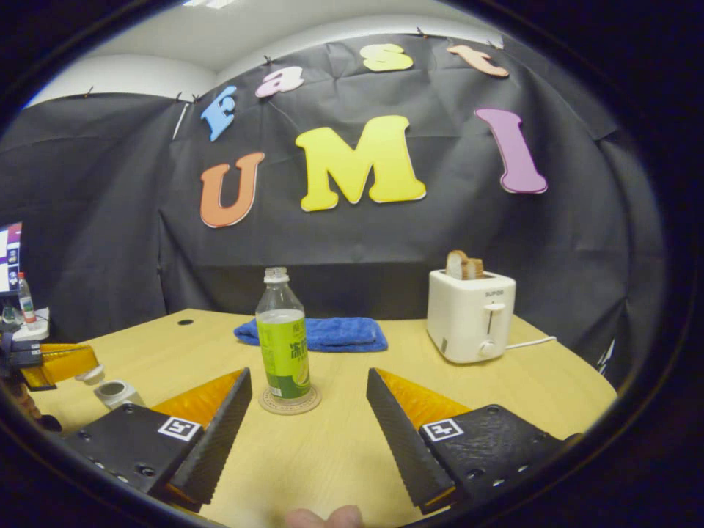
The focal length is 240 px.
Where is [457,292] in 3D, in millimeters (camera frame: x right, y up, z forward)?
(174, -50, 358)

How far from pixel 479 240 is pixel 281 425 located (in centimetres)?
58.8

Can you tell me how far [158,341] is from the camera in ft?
1.453

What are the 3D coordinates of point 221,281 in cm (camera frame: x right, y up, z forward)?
(-46.7, -7.0, 75.4)

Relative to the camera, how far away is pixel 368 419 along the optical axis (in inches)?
9.38

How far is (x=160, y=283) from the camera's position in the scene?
84.9cm

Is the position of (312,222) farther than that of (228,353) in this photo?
Yes

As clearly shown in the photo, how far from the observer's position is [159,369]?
31.0cm

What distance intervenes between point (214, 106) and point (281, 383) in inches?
57.96

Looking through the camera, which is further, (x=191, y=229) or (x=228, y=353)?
(x=191, y=229)

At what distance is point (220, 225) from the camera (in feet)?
2.474

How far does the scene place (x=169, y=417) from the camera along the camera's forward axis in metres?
0.052

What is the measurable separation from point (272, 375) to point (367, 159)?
2.068 feet

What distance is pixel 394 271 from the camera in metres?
0.601

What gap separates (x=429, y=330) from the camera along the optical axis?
1.657 feet

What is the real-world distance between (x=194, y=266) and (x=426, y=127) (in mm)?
1000

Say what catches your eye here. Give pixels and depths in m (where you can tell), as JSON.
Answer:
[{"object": "toaster", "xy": [470, 315], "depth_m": 0.339}, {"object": "water bottle", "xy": [284, 344]}, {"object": "coaster", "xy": [289, 401], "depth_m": 0.256}]

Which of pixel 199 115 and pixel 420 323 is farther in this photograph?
pixel 199 115
